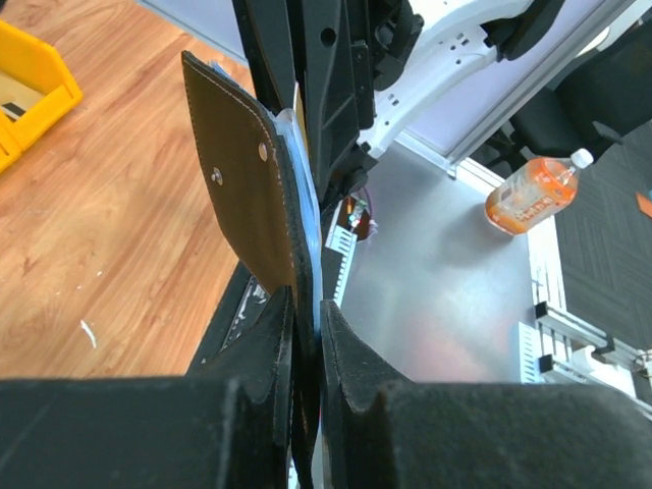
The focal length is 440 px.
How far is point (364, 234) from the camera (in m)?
0.712
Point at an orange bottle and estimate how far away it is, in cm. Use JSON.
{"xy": [534, 194], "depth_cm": 80.3}
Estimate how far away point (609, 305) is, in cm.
254.5
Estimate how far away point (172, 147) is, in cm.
63.1
